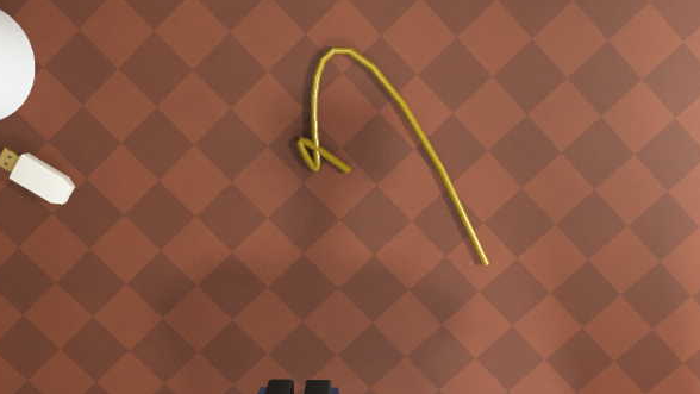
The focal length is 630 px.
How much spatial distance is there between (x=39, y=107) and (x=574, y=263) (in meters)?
0.36

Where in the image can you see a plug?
[36, 176]

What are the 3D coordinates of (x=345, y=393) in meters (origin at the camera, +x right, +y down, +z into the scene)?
(-0.003, 0.135, 0.432)

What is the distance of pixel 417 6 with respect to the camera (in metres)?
0.39

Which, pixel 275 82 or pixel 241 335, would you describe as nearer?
pixel 275 82

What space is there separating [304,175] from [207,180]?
63 mm

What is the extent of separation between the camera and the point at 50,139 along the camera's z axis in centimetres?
40.1

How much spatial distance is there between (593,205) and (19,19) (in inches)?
15.07

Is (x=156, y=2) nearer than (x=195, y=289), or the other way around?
(x=156, y=2)

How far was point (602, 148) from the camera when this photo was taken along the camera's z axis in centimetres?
40.3

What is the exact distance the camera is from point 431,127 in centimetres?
40.0

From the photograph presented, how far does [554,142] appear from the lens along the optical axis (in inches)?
15.82

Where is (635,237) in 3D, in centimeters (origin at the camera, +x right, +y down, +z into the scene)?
(18.7, 2.7, 41.3)

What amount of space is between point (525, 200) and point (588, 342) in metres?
0.11

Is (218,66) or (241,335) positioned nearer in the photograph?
(218,66)

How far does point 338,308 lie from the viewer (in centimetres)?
42.1

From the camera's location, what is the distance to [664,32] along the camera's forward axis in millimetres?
390

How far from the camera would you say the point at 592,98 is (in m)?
0.40
